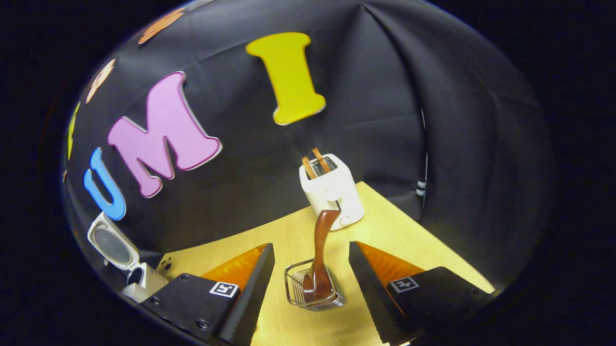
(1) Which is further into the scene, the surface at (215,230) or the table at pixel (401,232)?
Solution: The surface at (215,230) is further away.
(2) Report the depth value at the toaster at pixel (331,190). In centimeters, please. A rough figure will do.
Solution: I'd estimate 35 centimeters.
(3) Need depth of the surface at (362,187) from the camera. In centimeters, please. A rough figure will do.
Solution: It's about 54 centimeters away.
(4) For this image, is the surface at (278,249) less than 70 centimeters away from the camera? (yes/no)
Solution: Yes
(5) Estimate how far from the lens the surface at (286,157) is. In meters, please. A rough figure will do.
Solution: About 0.49 meters from the camera.
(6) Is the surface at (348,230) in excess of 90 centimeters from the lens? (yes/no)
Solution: No
